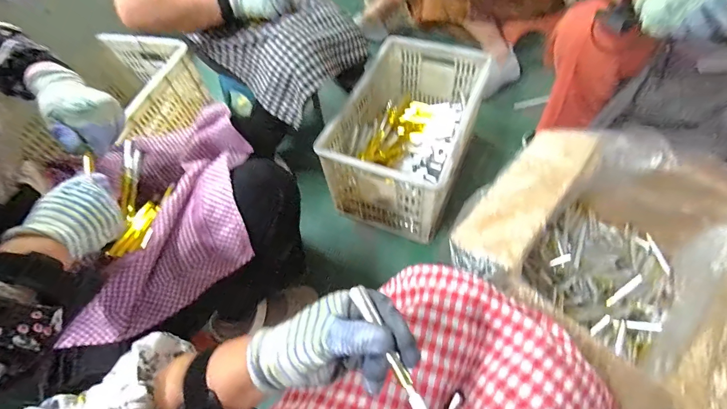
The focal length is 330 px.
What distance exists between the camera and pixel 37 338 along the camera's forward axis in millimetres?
310

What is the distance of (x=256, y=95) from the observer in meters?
0.86

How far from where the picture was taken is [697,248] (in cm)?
62.2

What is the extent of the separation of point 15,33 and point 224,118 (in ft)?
1.04

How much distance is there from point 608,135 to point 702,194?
18.8 centimetres

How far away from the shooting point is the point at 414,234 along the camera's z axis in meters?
0.89

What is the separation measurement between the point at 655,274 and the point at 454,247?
0.49 meters

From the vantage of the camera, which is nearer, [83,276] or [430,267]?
[83,276]

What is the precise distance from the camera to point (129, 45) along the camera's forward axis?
3.300ft

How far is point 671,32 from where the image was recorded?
539mm

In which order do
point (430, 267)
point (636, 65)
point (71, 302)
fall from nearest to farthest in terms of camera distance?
point (71, 302) < point (430, 267) < point (636, 65)

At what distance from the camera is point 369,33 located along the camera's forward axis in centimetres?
140.1

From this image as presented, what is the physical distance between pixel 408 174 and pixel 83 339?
0.67 metres

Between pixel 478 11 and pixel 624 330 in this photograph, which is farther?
pixel 478 11

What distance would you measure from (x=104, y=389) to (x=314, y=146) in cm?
56.7

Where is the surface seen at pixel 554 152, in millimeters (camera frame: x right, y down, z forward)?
(385, -104, 672)

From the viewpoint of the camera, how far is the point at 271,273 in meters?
0.66

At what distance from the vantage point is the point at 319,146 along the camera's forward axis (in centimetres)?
75.8

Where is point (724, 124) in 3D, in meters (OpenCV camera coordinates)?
(0.826, -0.183, 0.763)

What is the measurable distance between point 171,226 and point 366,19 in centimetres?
121.9

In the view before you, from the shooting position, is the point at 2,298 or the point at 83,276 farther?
the point at 83,276

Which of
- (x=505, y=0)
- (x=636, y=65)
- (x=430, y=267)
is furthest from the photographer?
(x=505, y=0)

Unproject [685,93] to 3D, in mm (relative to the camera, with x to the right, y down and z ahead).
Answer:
(763, -262, 789)
